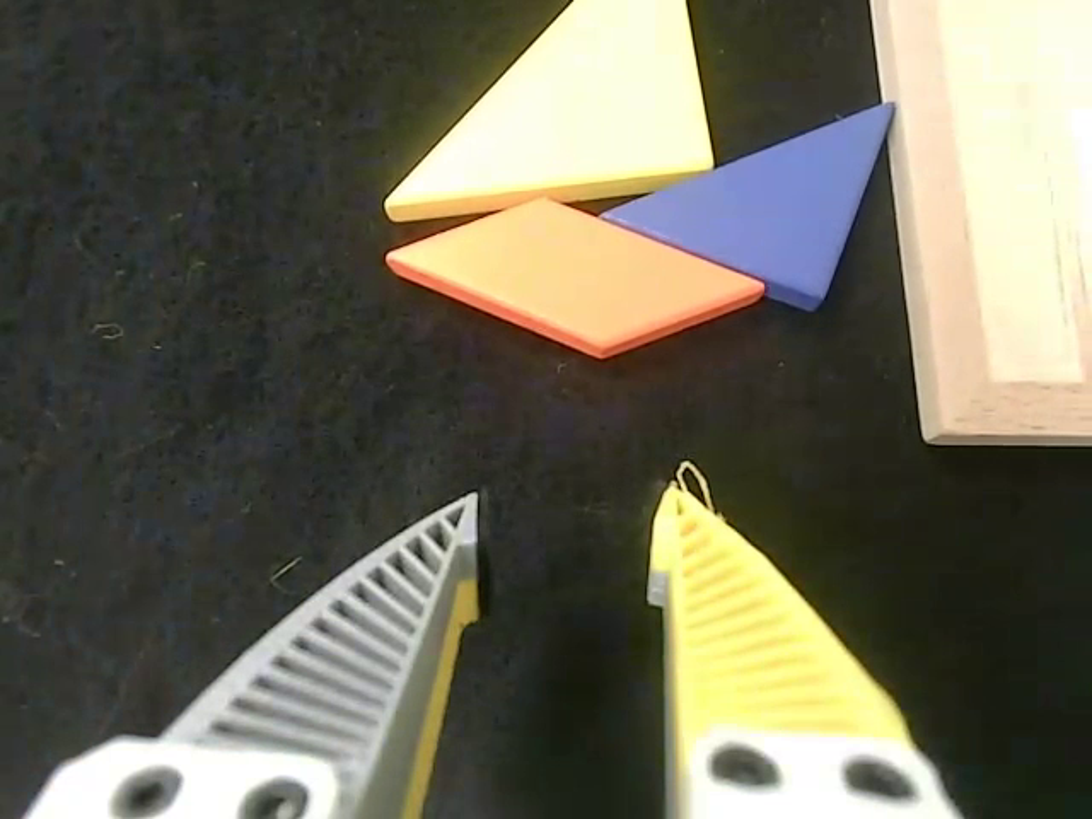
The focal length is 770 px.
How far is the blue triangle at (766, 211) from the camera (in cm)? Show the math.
Real span ≈ 3.5 cm
Opposite edges: (745, 155), (805, 310)
Span in pixels = sqrt((805 - 745)^2 + (310 - 155)^2) = 166 px
Distance from the camera = focal length * real span / span in pixels = 770 * 3.5 / 166 = 16.2 cm
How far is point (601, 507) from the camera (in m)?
0.148
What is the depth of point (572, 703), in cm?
14.0
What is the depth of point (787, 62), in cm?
16.9
